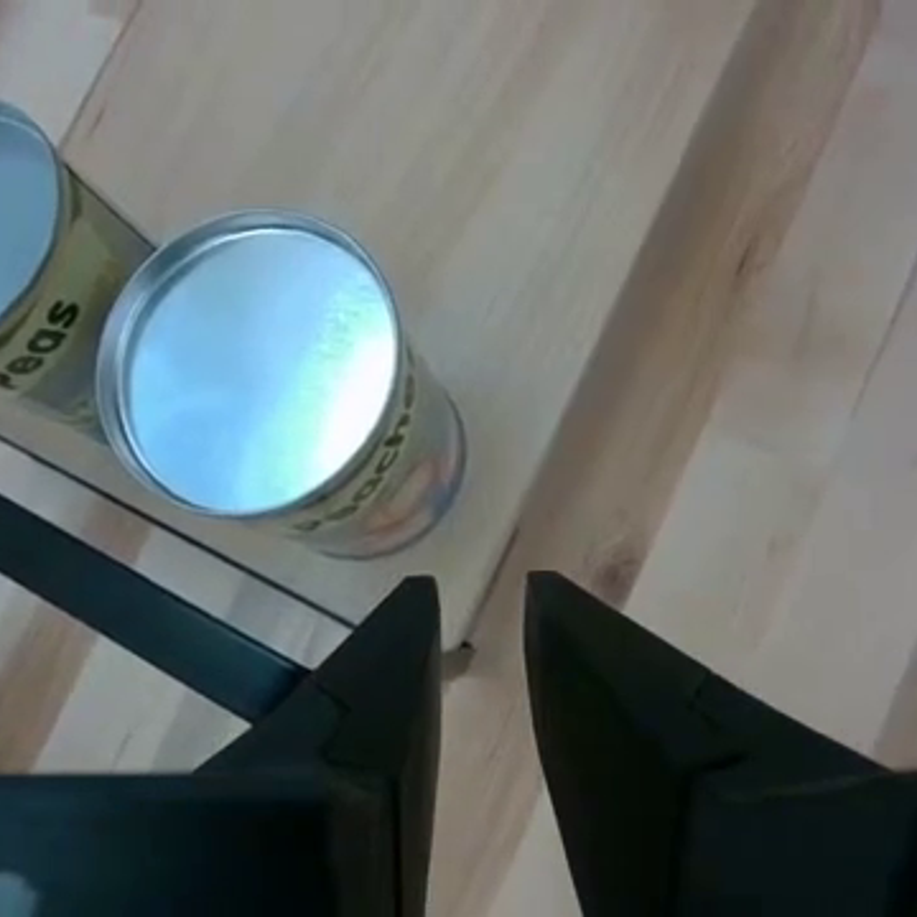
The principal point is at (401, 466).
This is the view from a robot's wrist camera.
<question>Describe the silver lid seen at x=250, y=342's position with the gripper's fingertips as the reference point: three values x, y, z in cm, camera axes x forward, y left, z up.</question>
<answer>6.8, 4.3, 4.6</answer>
